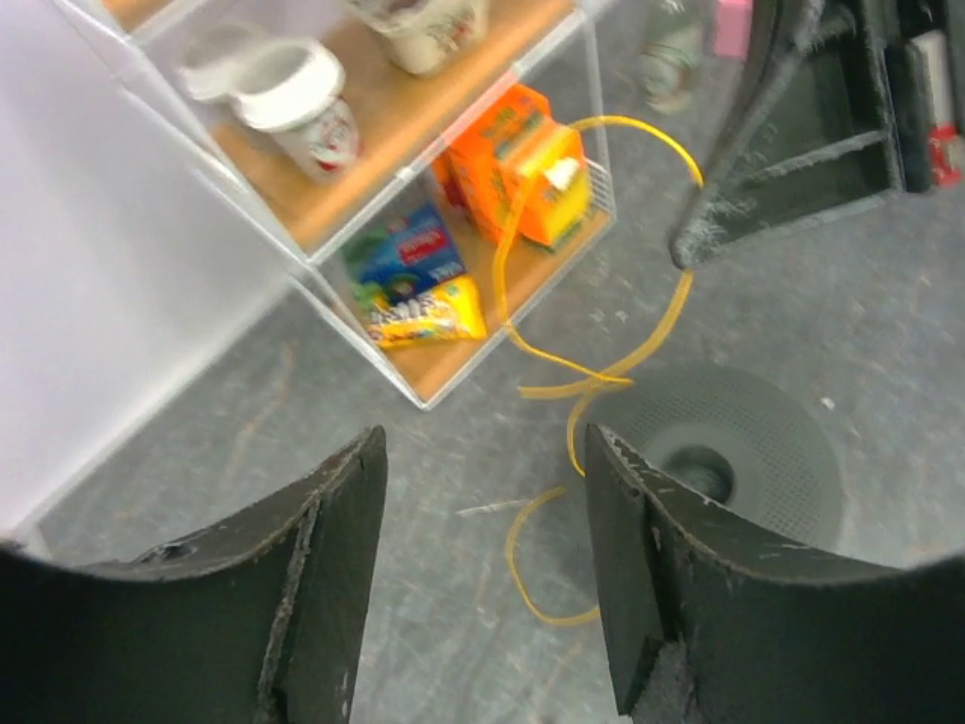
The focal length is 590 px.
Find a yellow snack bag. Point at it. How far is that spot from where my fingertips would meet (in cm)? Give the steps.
Where the fingertips would meet: pixel (482, 441), depth ≈ 14.9 cm
Yellow snack bag: pixel (441, 315), depth ≈ 61.1 cm
Forward = object depth - fingertip depth = 61.1 - 14.9 = 46.2 cm
Right of the fingertips ≈ -5.0 cm
Down from the fingertips ≈ -6.8 cm
Total distance = sqrt(forward^2 + right^2 + down^2) = sqrt(46.2^2 + (-5.0)^2 + (-6.8)^2) = 47.0 cm
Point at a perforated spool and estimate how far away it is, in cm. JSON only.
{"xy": [726, 411], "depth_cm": 46.5}
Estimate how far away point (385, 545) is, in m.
0.55
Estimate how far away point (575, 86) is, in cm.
78.8
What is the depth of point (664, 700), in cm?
7.9
